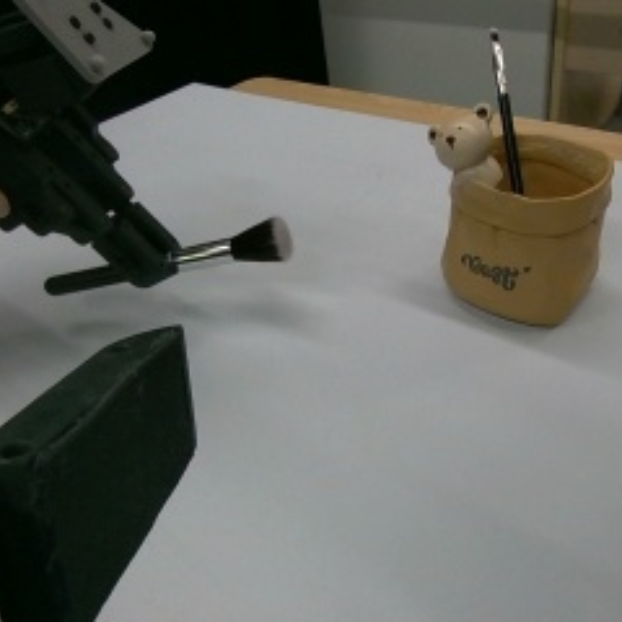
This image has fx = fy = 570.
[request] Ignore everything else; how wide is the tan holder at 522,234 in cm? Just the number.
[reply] 7.3
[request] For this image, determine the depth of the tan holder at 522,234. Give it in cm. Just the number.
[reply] 26.1
